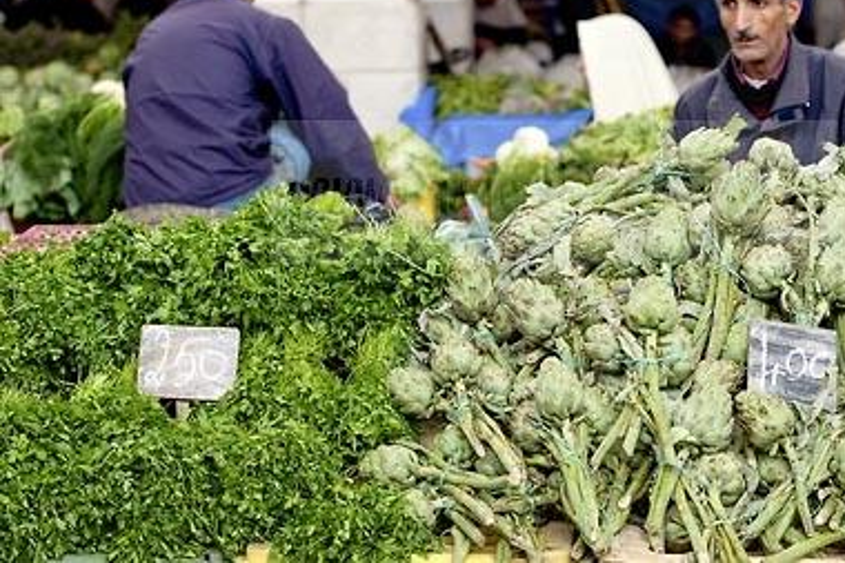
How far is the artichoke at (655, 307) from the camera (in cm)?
731.9
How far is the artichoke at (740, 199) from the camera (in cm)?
747.0
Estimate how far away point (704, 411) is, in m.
7.118
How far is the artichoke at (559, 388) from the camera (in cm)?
721.1
